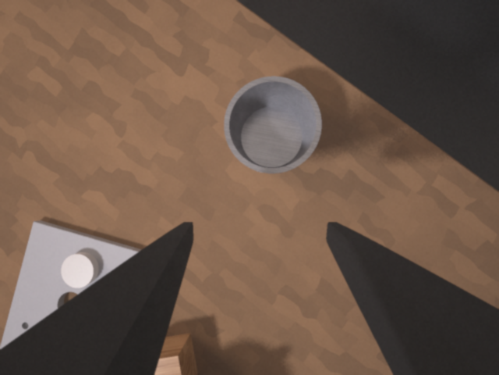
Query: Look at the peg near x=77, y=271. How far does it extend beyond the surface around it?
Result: 0.008 meters.
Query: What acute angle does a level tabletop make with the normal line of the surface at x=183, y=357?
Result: 0°.
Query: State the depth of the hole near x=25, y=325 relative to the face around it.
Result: 0.004 meters.
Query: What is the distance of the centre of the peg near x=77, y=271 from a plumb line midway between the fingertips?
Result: 0.169 meters.
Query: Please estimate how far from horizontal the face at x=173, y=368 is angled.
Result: 0°.
